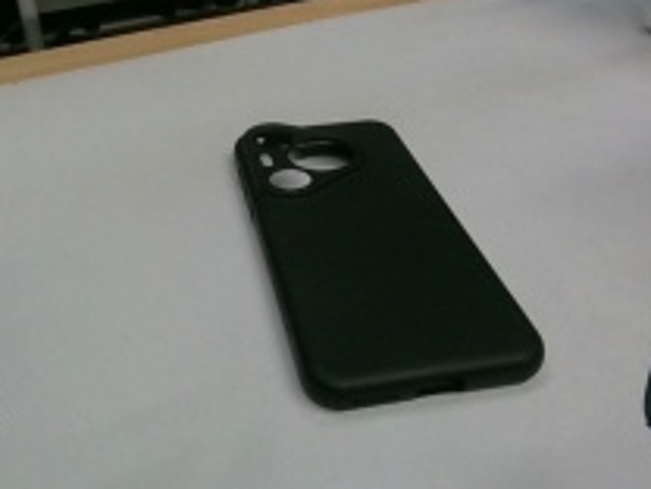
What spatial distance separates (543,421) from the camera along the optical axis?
0.677ft

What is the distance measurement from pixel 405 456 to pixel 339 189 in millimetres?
122

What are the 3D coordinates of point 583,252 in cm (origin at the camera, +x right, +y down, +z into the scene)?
(9.9, 0.3, 27.4)

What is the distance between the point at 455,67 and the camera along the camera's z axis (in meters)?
0.42

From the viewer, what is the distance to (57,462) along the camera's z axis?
18.5 centimetres

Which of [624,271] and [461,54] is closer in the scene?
[624,271]

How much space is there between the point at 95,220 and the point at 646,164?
0.822 feet

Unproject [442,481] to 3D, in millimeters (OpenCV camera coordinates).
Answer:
(32, 65, 188)

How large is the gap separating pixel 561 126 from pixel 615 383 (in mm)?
174

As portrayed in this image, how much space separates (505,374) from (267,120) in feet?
0.64

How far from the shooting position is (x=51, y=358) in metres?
0.22

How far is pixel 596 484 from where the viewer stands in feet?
0.62

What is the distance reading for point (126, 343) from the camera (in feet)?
0.73

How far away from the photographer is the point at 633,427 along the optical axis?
0.677 feet

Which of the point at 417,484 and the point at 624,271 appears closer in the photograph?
the point at 417,484

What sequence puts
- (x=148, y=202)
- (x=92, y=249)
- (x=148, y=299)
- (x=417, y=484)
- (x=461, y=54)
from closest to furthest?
1. (x=417, y=484)
2. (x=148, y=299)
3. (x=92, y=249)
4. (x=148, y=202)
5. (x=461, y=54)

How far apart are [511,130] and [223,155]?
0.15 m

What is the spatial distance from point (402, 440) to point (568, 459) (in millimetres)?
46

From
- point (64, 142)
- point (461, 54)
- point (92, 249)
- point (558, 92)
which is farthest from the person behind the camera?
point (461, 54)

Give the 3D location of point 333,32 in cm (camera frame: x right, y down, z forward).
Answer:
(0.4, -14.0, 45.8)

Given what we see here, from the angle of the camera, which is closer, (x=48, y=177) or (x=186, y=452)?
(x=186, y=452)

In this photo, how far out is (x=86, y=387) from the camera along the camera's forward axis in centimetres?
20.7

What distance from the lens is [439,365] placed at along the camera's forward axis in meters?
0.21
